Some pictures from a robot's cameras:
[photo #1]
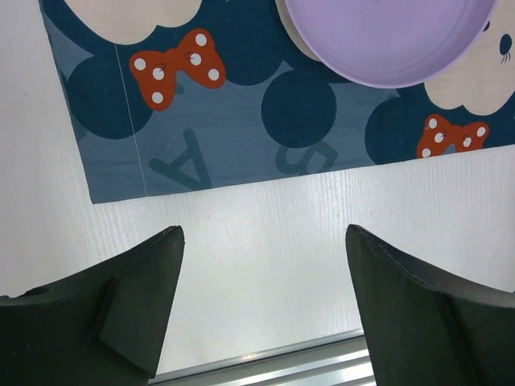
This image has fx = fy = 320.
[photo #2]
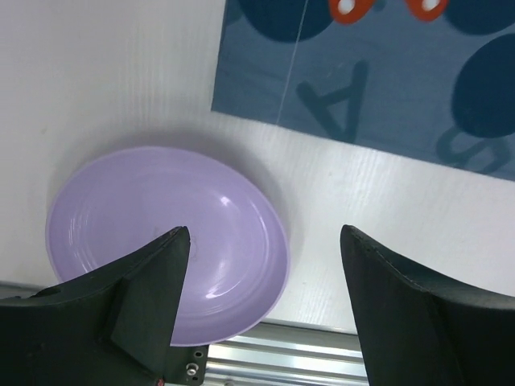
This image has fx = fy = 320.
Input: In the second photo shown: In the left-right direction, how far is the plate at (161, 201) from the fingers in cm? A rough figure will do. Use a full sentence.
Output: Relative to the jaws, the side-to-side position of the plate at (161, 201) is 9 centimetres to the left.
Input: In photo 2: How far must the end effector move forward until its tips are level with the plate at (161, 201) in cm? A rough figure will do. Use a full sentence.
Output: The remaining forward travel before the fingers are even with the plate at (161, 201) is 8 centimetres.
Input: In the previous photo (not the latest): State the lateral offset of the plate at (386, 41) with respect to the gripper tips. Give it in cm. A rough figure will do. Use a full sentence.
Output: To line the gripper up with the plate at (386, 41), it needs to move 11 centimetres to the right.
